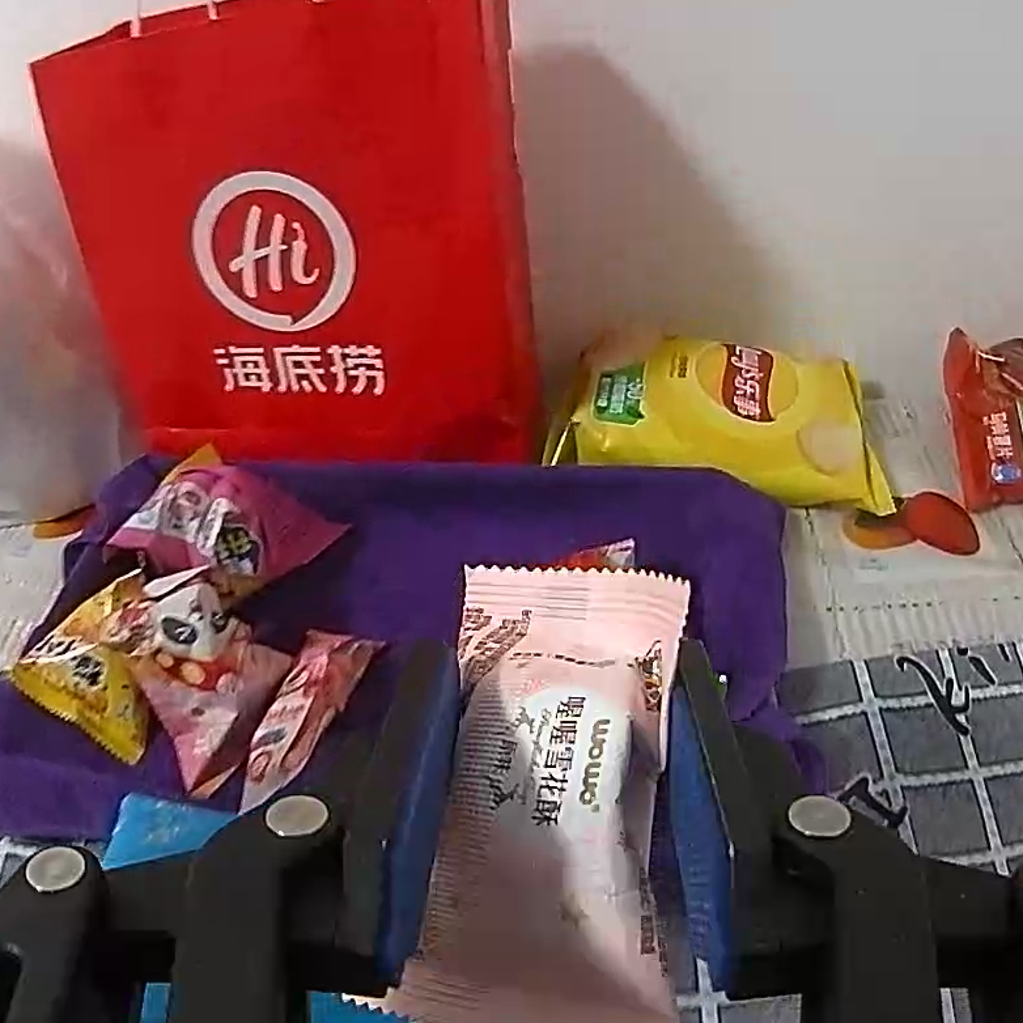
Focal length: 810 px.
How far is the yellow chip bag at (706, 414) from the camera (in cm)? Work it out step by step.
Actual size ≈ 16.2 cm
Edges: (579, 394), (866, 440)
Size in pixels = √((866 - 579)² + (440 - 394)²) = 291 px
Distance = focal length × actual size / size in pixels = 810 × 16.2 / 291 = 45.1 cm
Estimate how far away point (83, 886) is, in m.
0.062
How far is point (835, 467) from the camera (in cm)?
41.5
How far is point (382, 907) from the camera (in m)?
0.069
